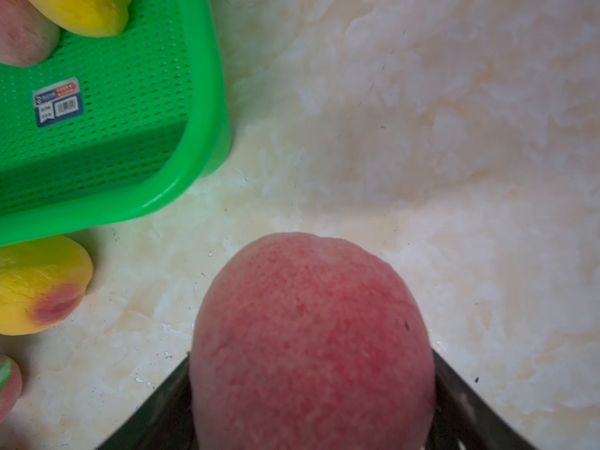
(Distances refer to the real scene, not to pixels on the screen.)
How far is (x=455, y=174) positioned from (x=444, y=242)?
5.1cm

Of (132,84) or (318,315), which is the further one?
(132,84)

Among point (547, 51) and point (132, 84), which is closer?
point (547, 51)

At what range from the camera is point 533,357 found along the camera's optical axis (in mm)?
189

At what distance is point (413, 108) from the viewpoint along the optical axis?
196 millimetres

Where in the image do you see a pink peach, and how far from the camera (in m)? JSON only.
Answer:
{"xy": [310, 332], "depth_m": 0.062}

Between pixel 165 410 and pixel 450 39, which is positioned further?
pixel 450 39

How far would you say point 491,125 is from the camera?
0.615 feet

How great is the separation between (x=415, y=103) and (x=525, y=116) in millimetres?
81

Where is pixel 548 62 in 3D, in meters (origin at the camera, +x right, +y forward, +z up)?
(0.187, 0.179, 0.114)

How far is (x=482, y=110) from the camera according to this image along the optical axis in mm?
188

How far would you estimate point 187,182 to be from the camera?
13.9 cm

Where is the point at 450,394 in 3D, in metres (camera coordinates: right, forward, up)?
(0.044, 0.072, -0.045)

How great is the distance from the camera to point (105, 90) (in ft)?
0.801

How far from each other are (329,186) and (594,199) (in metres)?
0.197

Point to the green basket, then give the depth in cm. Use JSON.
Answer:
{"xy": [211, 98], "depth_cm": 13.4}

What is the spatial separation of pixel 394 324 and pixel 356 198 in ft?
0.493

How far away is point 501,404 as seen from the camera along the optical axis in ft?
0.636

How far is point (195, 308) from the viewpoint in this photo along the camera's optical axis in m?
0.239
